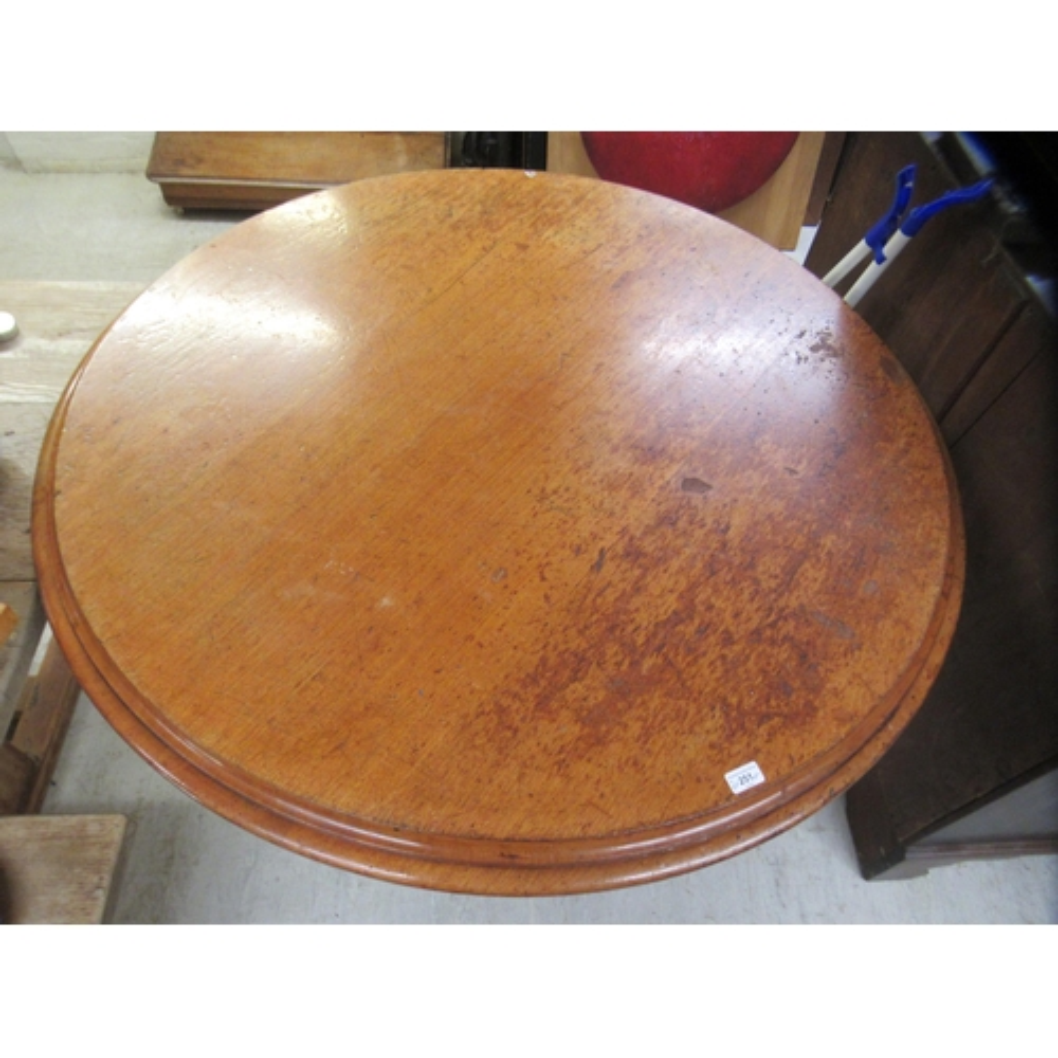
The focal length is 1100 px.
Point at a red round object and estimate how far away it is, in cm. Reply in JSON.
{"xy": [690, 163], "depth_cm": 206.3}
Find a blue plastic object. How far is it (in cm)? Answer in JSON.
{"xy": [891, 214], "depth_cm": 138.5}
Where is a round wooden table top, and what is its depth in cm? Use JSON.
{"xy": [498, 534], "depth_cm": 117.0}
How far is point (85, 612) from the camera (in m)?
1.114
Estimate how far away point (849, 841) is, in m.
1.677
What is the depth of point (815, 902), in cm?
162.6
